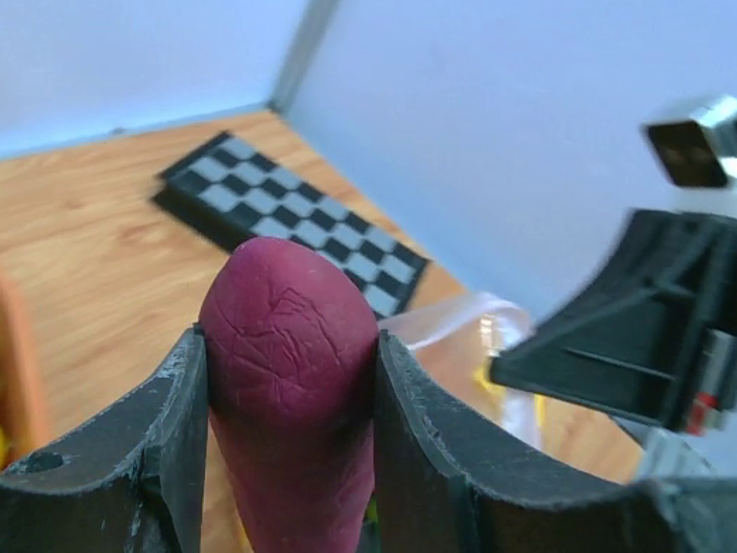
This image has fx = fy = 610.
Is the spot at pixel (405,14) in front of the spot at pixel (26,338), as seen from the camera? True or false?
false
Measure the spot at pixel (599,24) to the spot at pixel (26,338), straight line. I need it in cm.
approximately 69.4 cm
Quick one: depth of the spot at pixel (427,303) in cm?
approximately 79.4 cm
